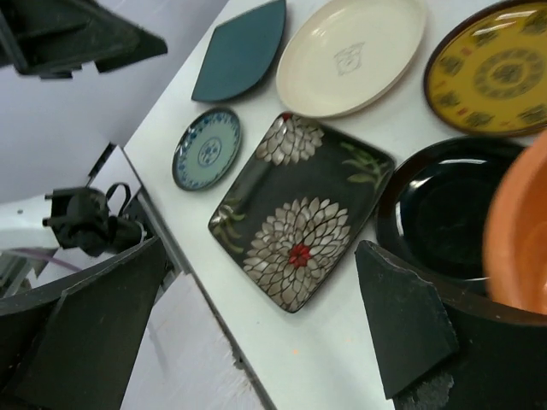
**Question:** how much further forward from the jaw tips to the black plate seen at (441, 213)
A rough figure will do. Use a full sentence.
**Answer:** The approach-axis offset between the TCP and the black plate seen at (441, 213) is 0.11 meters.

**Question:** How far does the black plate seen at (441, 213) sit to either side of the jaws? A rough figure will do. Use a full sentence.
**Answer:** Relative to the jaws, the side-to-side position of the black plate seen at (441, 213) is 0.16 meters to the right.

